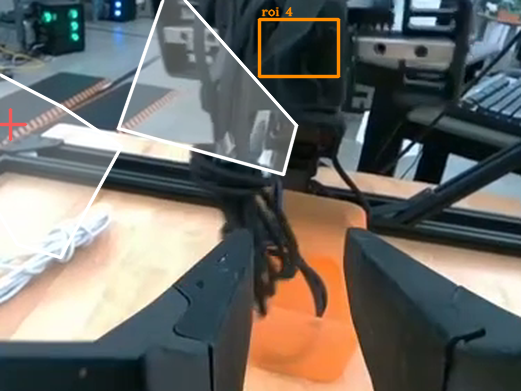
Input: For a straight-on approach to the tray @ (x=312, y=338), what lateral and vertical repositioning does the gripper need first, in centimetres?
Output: 3.1 cm right, 16.1 cm down
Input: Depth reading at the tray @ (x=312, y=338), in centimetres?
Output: 31.8 cm
